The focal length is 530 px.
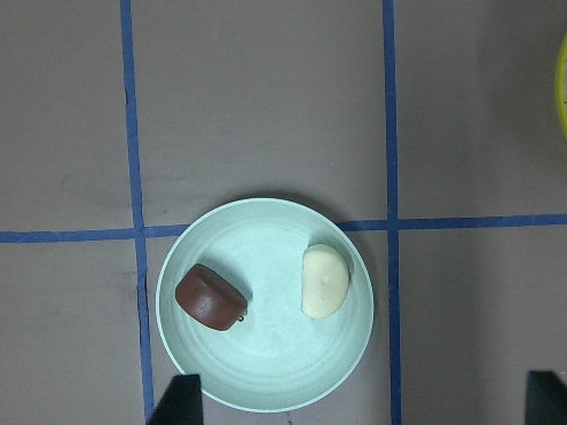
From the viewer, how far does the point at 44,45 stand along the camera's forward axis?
51.3 centimetres

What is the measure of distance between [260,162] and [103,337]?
9.17 inches

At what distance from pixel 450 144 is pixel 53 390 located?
458mm

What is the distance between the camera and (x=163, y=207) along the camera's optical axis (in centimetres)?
51.9

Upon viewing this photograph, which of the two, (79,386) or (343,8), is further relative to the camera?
(79,386)

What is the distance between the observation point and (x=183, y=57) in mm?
501

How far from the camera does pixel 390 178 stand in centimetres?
49.3

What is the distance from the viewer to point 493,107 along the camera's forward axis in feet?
1.56

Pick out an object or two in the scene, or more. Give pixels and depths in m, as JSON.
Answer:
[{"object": "plate", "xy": [270, 371], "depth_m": 0.521}]

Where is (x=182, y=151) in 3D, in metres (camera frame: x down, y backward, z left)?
(-0.058, -0.511, 0.096)

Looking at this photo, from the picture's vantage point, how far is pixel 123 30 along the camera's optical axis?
0.50 meters

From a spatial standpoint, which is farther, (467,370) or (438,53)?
(467,370)

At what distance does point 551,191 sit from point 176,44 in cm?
37.7

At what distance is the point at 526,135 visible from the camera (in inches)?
18.67

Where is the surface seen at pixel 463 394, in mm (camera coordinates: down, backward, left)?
(177, -509, -174)

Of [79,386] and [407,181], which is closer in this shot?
[407,181]

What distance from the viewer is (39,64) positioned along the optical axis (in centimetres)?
51.6

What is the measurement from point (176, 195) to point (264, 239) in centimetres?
9.4
